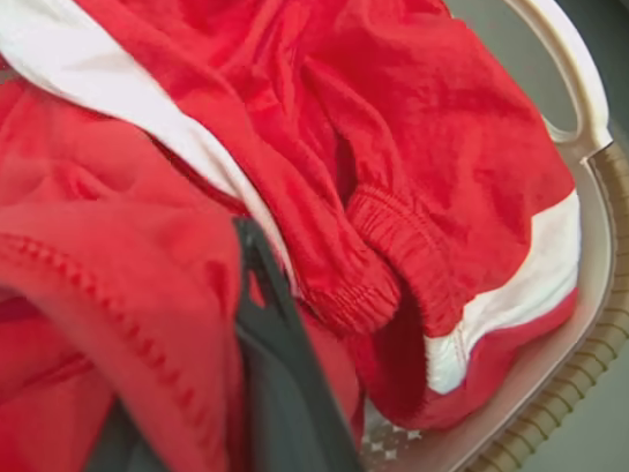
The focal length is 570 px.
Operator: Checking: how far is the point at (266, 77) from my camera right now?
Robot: approximately 8.4 inches
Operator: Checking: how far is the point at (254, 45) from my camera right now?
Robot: approximately 8.3 inches
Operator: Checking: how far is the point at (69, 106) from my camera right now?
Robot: approximately 5.9 inches
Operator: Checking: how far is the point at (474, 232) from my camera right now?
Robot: approximately 8.5 inches
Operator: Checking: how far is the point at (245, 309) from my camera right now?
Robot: approximately 3.2 inches
